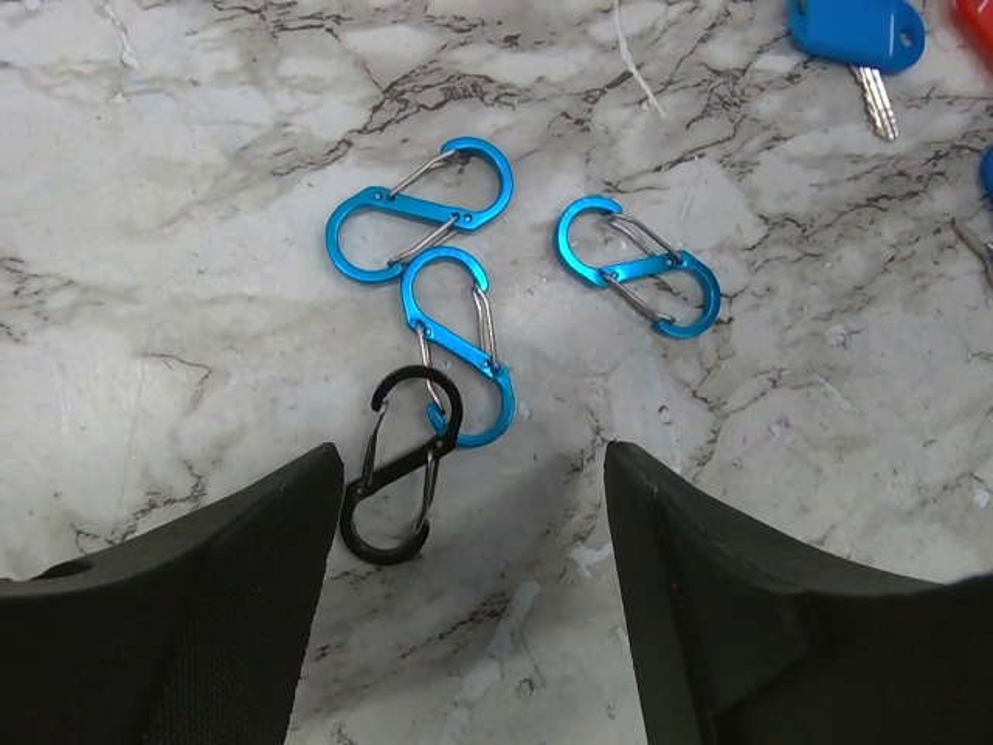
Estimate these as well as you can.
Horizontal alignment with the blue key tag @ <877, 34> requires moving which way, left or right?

Should be right.

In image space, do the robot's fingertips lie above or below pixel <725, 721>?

The robot's fingertips appear above pixel <725, 721> in the image.

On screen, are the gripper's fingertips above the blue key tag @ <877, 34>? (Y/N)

N.

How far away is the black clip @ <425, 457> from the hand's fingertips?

Approximately 0.5 inches.

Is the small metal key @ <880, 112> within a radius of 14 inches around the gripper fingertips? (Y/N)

Y

